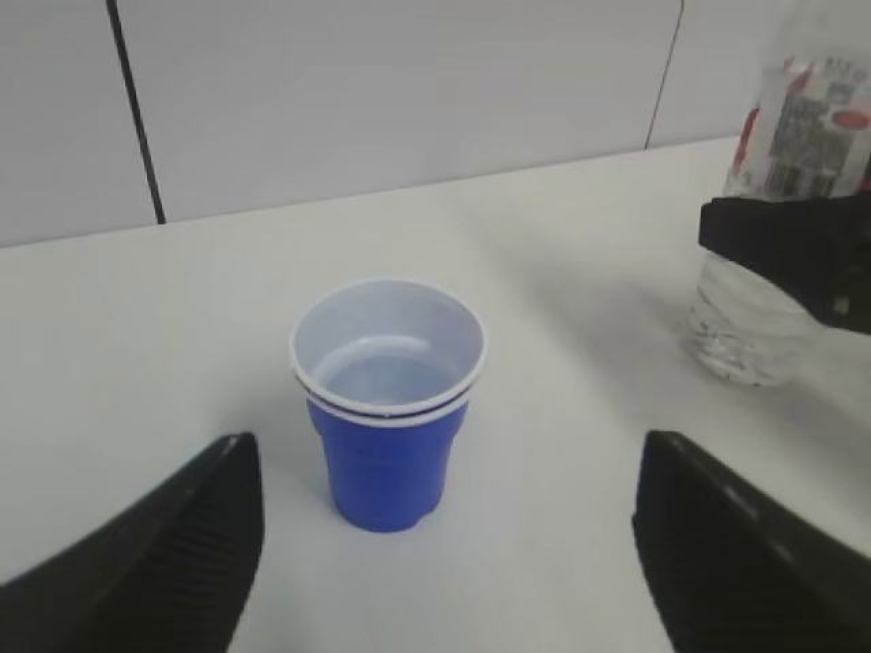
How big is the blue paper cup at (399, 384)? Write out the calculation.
Actual span ≈ 9.9 cm
Endpoints: (368, 282), (436, 505)
Span in the image = √((436 − 368)² + (505 − 282)²) = 233 px
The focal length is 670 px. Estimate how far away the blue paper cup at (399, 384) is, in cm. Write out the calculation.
Depth = focal length × actual span / span in the image = 670 × 9.9 / 233 = 28.5 cm
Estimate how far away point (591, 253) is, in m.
0.451
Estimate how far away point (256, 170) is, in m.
0.453
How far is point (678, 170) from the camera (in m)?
0.554
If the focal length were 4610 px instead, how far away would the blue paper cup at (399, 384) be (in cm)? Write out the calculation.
Depth = focal length × actual span / span in the image = 4610 × 9.9 / 233 = 195.9 cm
